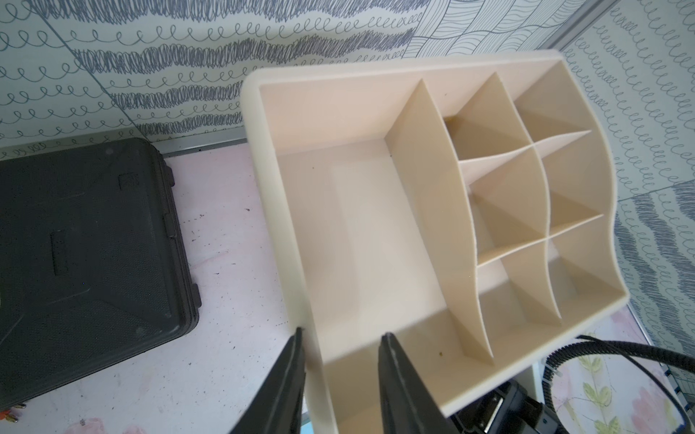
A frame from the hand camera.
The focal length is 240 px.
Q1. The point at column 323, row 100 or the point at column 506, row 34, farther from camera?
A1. The point at column 506, row 34 lies farther out.

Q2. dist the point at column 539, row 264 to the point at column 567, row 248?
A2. Roughly 51 mm.

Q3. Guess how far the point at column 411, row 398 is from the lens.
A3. 64 mm, roughly.

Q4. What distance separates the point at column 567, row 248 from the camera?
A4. Somewhere near 189 mm.

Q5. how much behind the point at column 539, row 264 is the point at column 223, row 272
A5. My estimate is 173 mm.

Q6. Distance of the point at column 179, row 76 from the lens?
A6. The depth is 299 mm.

